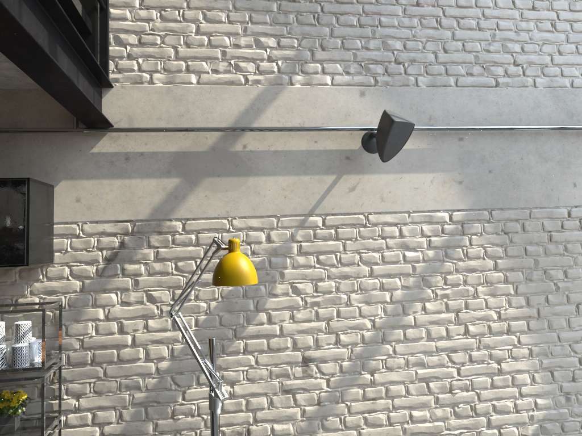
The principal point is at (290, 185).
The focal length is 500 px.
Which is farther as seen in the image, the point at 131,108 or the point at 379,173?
the point at 379,173

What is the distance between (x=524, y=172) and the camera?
10.6 ft

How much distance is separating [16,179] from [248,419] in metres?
1.76

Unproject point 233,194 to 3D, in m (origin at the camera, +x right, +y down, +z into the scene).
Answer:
(-0.33, 0.05, 2.92)

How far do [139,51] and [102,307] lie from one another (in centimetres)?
147

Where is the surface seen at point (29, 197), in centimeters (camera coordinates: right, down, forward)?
(-125, 6, 240)

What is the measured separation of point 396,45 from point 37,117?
2171 millimetres

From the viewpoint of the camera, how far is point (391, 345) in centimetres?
298

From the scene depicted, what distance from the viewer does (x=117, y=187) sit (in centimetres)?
283

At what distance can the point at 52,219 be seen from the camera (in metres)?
2.73

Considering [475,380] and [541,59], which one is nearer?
[475,380]

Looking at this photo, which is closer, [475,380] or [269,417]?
[269,417]

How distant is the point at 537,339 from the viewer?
312 centimetres

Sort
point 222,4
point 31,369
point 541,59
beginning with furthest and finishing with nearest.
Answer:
point 541,59, point 222,4, point 31,369

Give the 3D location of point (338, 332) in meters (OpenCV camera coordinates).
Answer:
(0.28, 0.86, 2.94)

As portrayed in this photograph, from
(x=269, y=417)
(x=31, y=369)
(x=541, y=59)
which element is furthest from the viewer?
(x=541, y=59)

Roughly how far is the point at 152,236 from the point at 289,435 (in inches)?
53.7

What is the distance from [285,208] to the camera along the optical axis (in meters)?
2.96

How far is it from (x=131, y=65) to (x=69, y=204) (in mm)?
865

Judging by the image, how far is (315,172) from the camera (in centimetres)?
301

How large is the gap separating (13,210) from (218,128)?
1127 millimetres

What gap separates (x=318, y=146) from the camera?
3033 millimetres

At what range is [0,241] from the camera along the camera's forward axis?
2.35 meters
